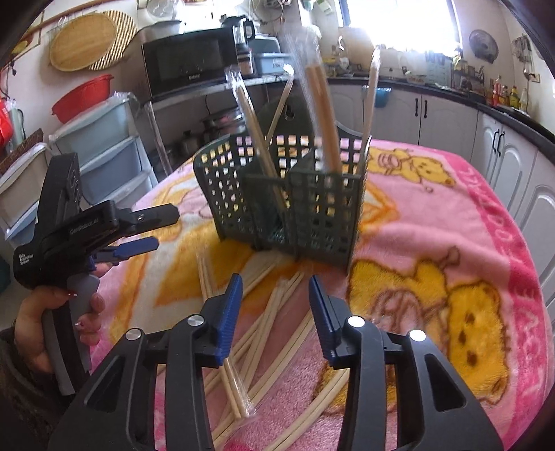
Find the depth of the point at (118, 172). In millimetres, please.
626
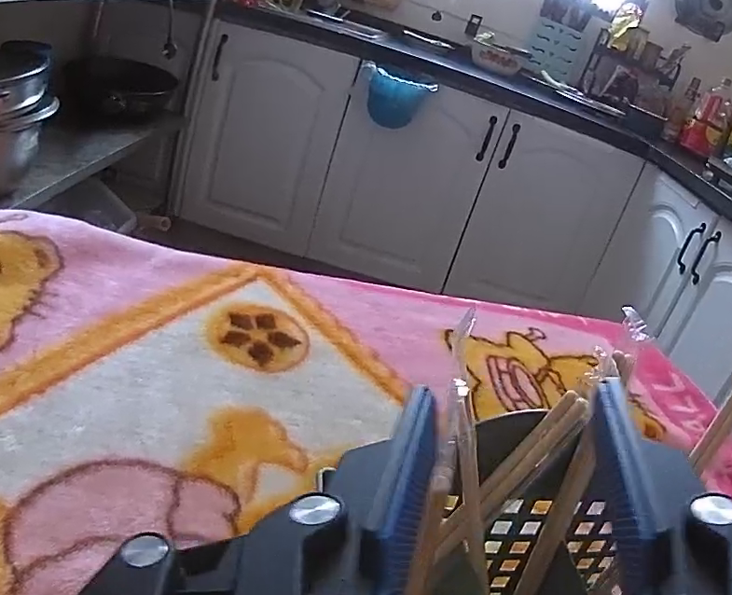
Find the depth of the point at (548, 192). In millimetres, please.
1486
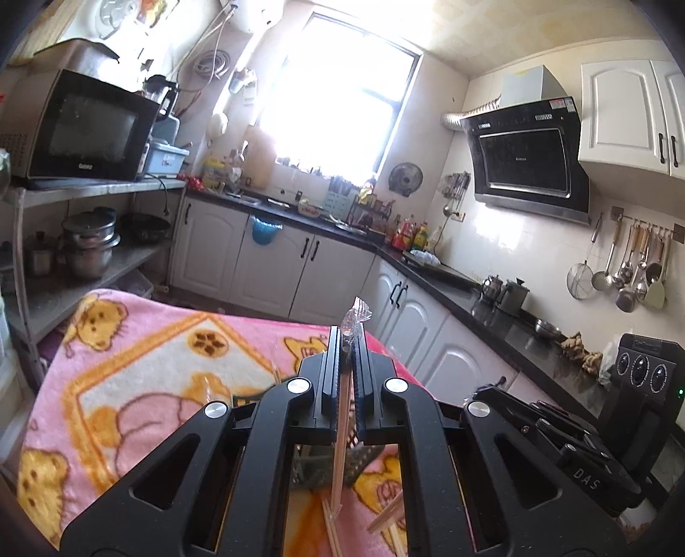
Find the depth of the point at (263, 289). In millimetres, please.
1607
